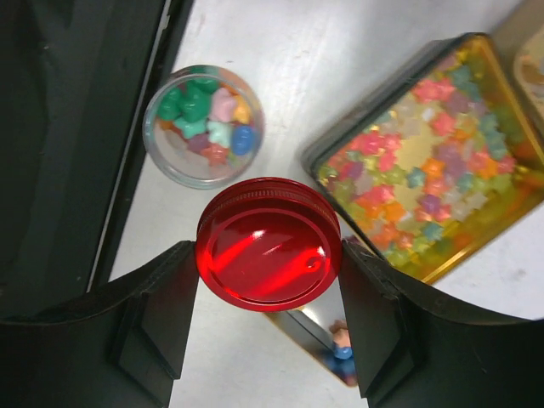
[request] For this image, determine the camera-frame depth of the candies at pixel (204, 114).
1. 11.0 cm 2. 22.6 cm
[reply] 2.
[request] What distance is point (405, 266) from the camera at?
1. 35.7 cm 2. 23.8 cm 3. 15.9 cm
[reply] 1.
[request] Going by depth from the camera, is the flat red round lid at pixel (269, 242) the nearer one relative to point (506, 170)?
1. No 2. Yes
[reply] 2.
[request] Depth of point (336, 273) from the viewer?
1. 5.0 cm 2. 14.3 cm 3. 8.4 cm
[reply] 2.
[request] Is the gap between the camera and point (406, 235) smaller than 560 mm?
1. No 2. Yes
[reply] 2.
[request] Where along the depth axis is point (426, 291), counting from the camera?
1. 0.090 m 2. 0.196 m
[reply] 1.
